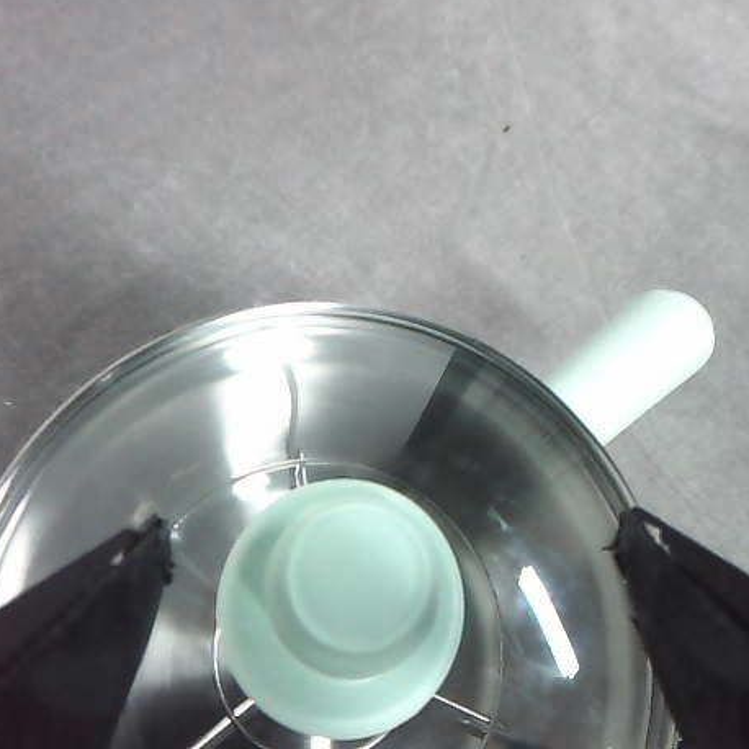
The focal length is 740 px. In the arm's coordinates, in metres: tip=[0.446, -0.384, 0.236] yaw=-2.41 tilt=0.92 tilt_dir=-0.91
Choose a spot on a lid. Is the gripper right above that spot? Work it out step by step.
Lid: at (352, 408)
Going straight down, the gripper lands at: (394, 557)
Error right in the image ≈ -0.007 m
Error up in the image ≈ 0.060 m
Image right, in the arm's axes = (cos(yaw), sin(yaw)) = (cos(-2.41), sin(-2.41)) = (-0.744, -0.668)
Image up, in the arm's axes = (-sin(yaw), cos(yaw)) = (0.668, -0.744)
Move = error right · image right + error up · image up = -0.007 · (-0.744, -0.668) + 0.060 · (0.668, -0.744) = (0.045, -0.040) m
Goal = tip + move = (0.446, -0.384) + (0.045, -0.040) = (0.491, -0.424) m
Length of the move = √(0.045² + (-0.040)²) = 0.060 m
Lined up (within 0.02 m)? 0.060 ≥ 0.02, so no
